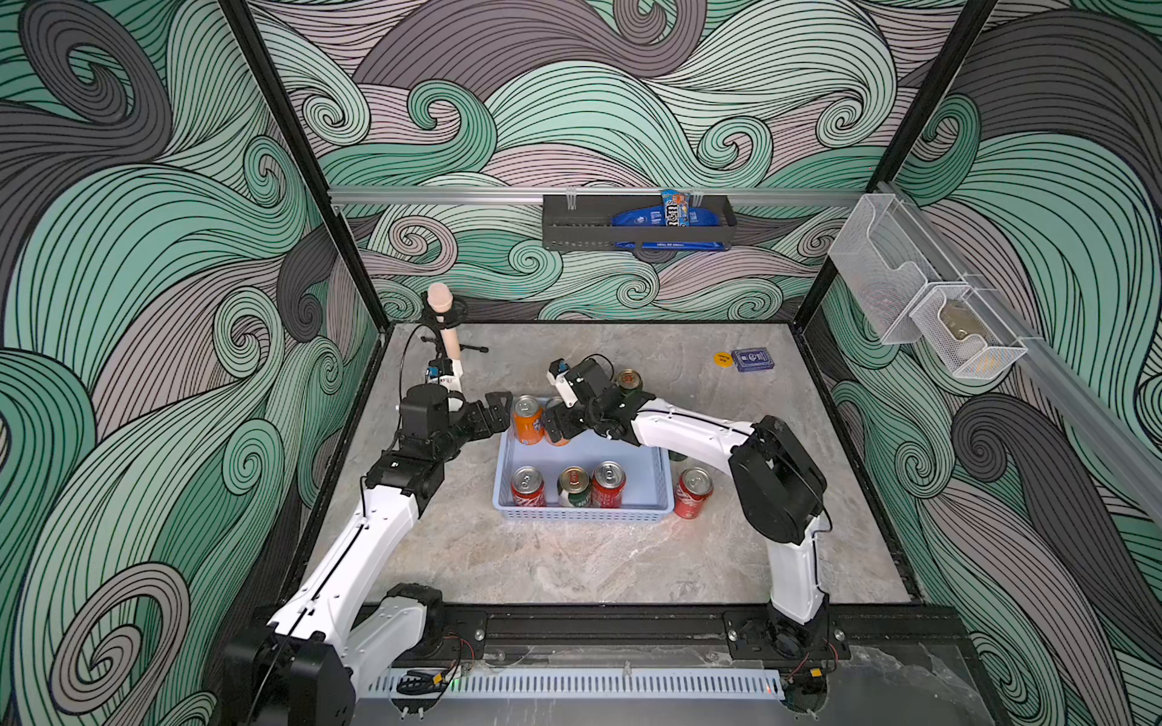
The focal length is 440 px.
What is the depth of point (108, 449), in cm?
53.3
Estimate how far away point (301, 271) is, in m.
0.915
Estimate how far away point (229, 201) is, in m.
0.723
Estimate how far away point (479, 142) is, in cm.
90.7
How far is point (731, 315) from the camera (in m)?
1.272
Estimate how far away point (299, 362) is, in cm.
90.7
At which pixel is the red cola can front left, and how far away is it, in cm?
(528, 483), 80.9 cm
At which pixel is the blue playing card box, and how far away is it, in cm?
(757, 358), 113.3 cm
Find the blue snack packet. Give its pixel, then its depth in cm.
(676, 209), 91.9 cm
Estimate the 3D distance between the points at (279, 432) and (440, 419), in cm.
44.1
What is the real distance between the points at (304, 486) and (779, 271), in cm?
125.2
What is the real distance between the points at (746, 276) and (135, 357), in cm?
121.0
